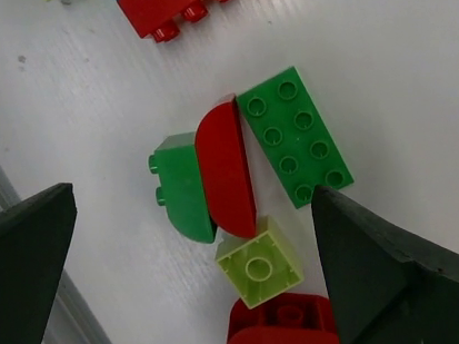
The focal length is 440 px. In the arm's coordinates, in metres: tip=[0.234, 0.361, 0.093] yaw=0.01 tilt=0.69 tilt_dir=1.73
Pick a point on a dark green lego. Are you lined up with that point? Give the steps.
Dark green lego: pixel (279, 110)
Where the gripper would land if lowered straight down: (209, 161)
Gap right in the picture ≈ 0.030 m
Gap up in the picture ≈ 0.021 m
Picture right, in the arm's axes = (cos(yaw), sin(yaw)) = (cos(0.01), sin(0.01)) = (1.000, 0.010)
Picture up, in the arm's axes = (-sin(yaw), cos(yaw)) = (-0.010, 1.000)
Move = gap right × picture right + gap up × picture up = 0.030 × (1.000, 0.010) + 0.021 × (-0.010, 1.000) = (0.030, 0.021) m
New position = tip + move = (0.234, 0.361) + (0.030, 0.021) = (0.264, 0.382) m
Length of the move = √(0.030² + 0.021²) = 0.037 m
Lined up (within 0.02 m)? 0.037 ≥ 0.02, so no
